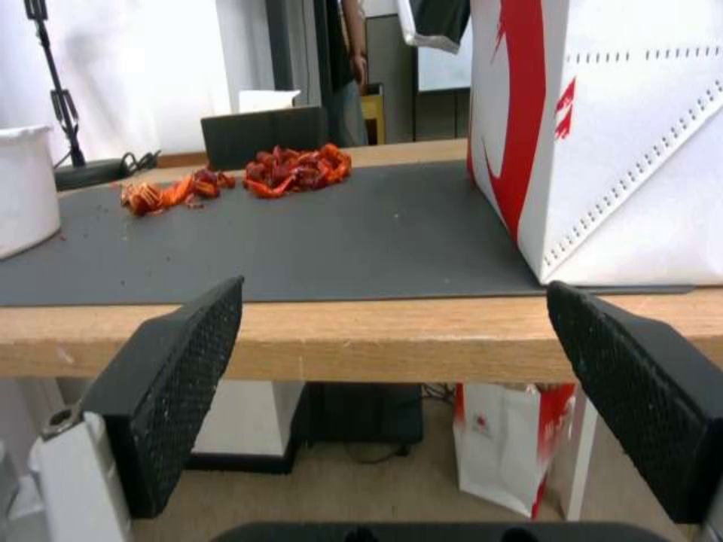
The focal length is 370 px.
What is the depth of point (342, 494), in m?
1.096
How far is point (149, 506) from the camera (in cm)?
7.2
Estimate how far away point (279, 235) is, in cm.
35.3
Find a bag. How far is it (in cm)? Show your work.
Position in the image: (508, 430)
Edge pixels: (455, 441), (555, 451)
Span in pixels = sqrt((555 - 455)**2 + (451 - 441)**2) = 100 px
Real span ~ 25.8 cm
Depth = focal length * real span / span in pixels = 370 * 25.8 / 100 = 95.5 cm
